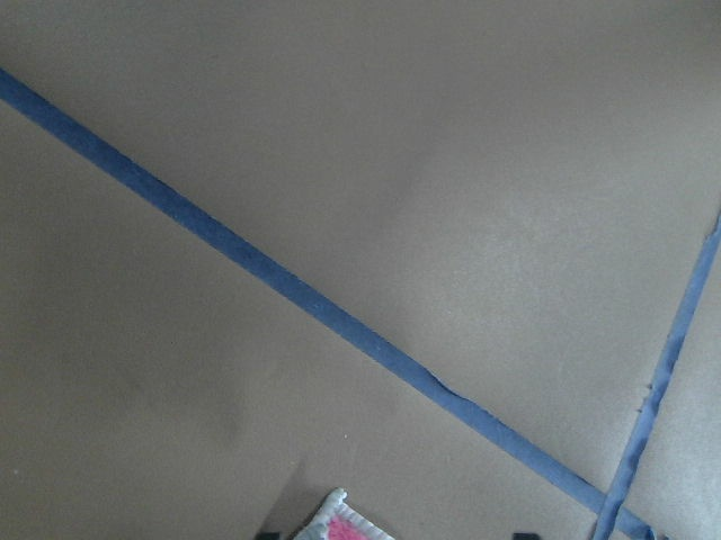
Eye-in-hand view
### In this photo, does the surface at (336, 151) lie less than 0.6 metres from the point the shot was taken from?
yes

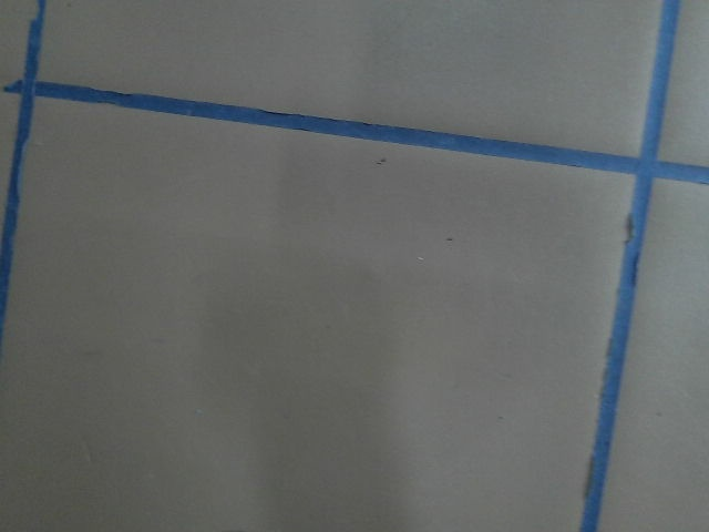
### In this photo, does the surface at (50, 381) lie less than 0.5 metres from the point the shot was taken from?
yes

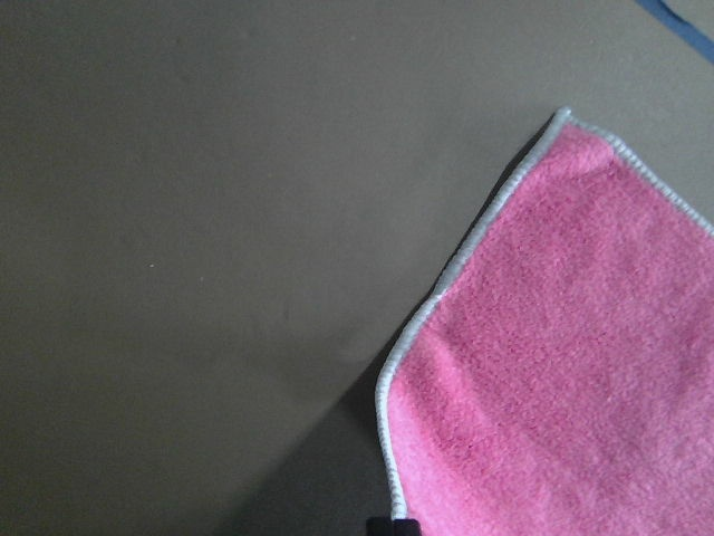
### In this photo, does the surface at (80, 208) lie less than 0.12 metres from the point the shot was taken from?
no

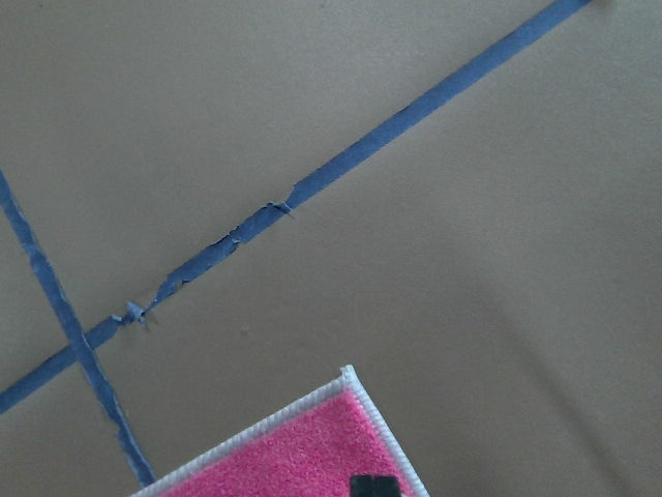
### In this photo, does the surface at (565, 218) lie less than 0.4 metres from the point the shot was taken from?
yes

